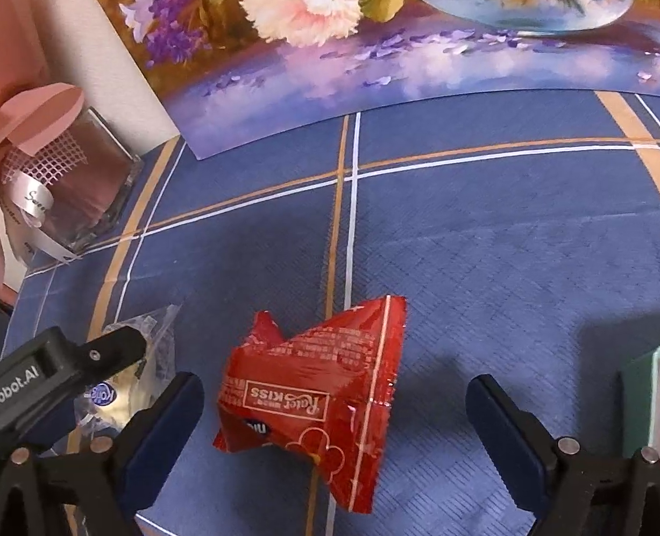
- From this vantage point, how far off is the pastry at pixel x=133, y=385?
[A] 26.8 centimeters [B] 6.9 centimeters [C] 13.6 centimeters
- [C] 13.6 centimeters
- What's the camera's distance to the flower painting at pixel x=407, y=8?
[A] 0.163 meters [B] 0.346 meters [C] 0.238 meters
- [A] 0.163 meters
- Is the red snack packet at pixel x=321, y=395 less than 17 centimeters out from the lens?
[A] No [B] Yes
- [B] Yes
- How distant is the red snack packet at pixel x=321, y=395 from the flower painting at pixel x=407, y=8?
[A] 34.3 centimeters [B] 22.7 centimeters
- [B] 22.7 centimeters
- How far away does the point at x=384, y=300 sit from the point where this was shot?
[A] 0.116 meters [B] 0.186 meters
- [A] 0.116 meters
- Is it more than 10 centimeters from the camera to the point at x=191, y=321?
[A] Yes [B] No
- [A] Yes
